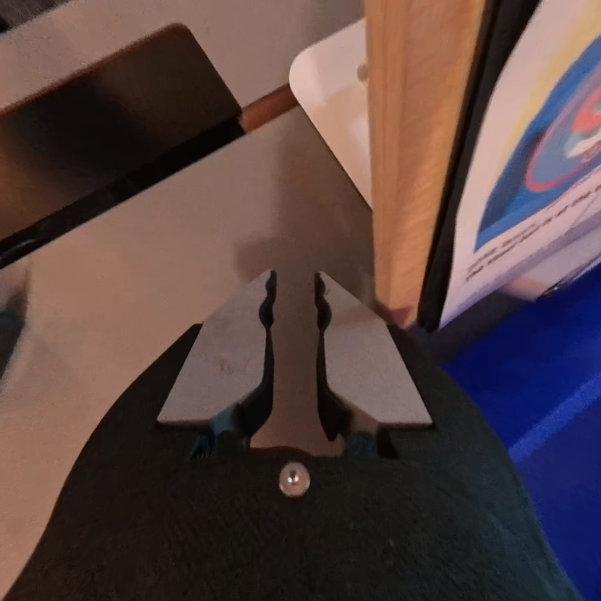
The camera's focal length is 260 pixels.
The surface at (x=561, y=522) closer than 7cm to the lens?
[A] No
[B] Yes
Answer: [A] No
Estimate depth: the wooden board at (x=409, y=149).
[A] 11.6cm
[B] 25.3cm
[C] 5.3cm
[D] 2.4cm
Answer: [C] 5.3cm
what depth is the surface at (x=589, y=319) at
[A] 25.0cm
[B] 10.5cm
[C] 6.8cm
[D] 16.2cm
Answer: [B] 10.5cm
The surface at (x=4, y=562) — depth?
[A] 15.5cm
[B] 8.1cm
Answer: [A] 15.5cm
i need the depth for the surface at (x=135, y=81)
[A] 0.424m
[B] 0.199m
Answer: [B] 0.199m
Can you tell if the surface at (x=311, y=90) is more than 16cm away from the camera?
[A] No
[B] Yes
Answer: [B] Yes
